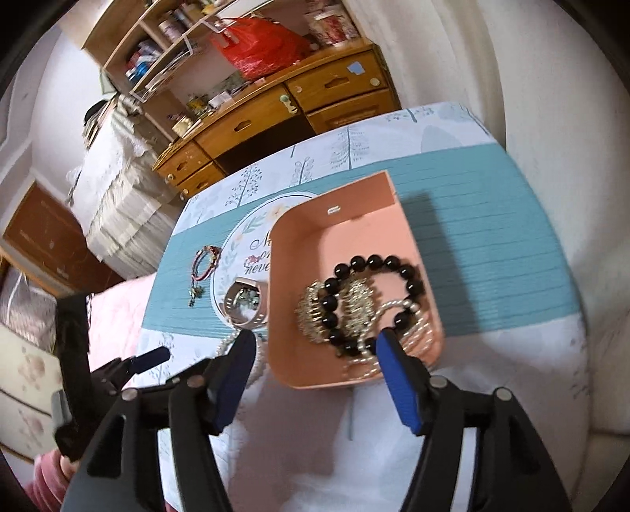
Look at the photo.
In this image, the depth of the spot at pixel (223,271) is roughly 13 inches.
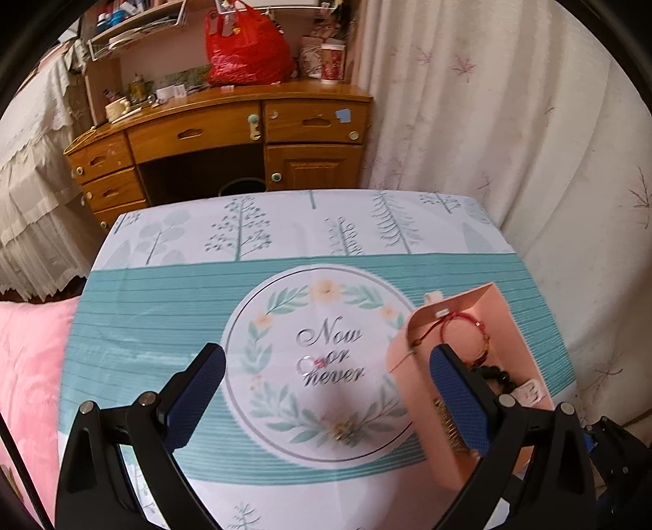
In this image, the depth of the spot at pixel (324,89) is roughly 26 inches.
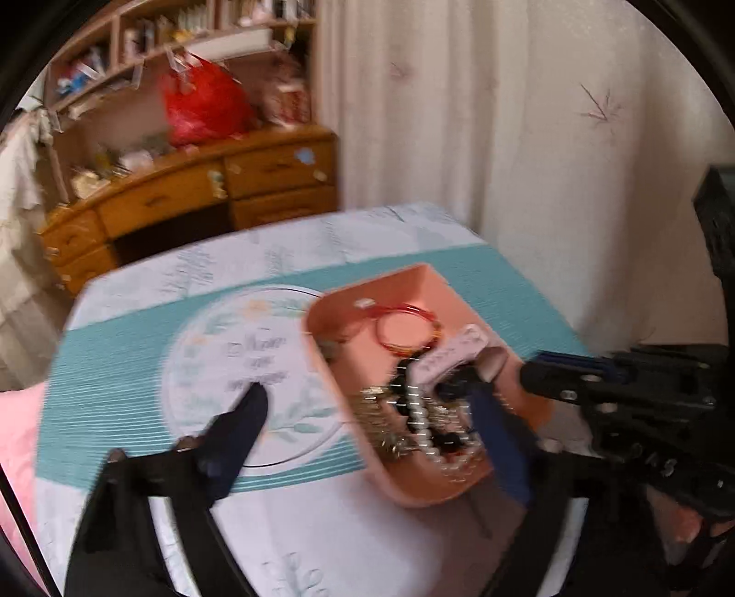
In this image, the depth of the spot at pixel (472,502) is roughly 6 inches.
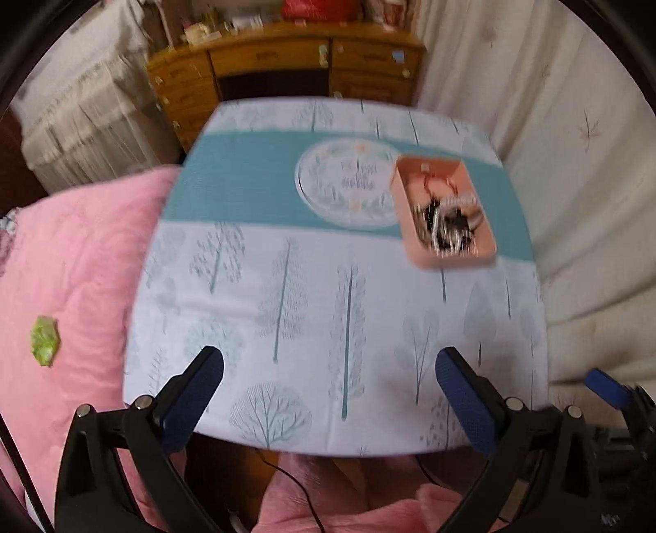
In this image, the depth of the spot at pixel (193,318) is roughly 12 inches.
